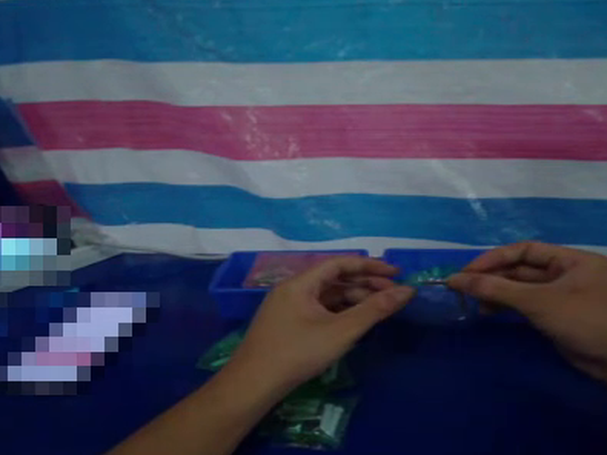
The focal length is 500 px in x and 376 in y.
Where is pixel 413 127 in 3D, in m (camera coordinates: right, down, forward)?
(0.119, -0.139, 0.549)

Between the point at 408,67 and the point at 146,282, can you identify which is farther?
the point at 146,282

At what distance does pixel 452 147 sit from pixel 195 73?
0.946 feet

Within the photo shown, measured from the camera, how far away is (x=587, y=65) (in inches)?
19.58

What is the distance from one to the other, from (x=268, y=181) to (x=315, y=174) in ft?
0.184

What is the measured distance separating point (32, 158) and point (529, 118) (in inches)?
23.03

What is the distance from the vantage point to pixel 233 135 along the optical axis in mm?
554

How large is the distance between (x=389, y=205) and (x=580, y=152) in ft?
0.708

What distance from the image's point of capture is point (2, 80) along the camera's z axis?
2.001ft

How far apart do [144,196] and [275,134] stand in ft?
0.706

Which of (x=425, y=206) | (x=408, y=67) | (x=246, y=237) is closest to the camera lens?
(x=408, y=67)

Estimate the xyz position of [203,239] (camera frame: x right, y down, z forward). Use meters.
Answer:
(-0.133, 0.024, 0.686)

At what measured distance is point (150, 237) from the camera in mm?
687

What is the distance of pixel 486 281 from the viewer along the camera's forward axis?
0.317 m

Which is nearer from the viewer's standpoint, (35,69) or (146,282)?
(35,69)

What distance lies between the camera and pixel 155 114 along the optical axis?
59.4 centimetres

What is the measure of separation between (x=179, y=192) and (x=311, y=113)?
216 millimetres

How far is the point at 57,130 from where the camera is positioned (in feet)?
2.140

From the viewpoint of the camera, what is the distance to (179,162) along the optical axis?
0.643 metres

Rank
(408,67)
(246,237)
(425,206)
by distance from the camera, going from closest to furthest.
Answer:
(408,67) → (425,206) → (246,237)

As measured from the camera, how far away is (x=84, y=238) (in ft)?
2.152

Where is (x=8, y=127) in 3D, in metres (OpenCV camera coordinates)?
(-0.338, -0.149, 0.625)
